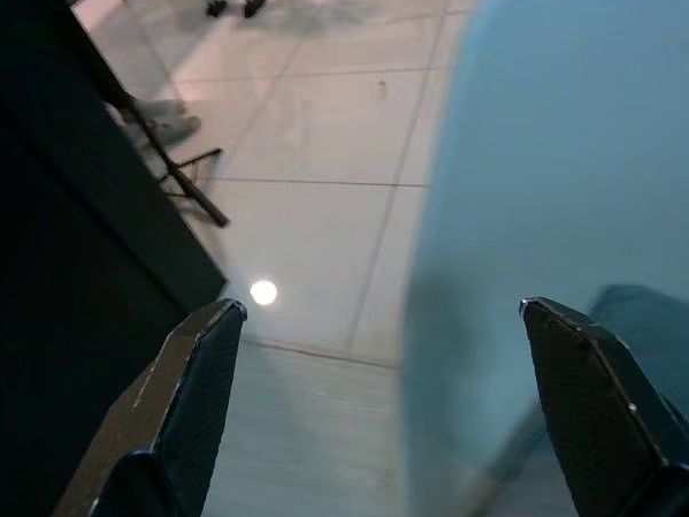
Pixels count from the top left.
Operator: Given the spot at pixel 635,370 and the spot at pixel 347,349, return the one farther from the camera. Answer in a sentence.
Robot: The spot at pixel 347,349 sits farther back.
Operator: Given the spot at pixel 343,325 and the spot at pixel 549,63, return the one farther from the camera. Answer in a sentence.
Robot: The spot at pixel 343,325 sits farther back.
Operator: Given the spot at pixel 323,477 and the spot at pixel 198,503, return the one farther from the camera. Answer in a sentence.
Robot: The spot at pixel 323,477 sits farther back.
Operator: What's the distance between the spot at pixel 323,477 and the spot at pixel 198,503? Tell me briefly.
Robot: Best guess: 83.9 centimeters.
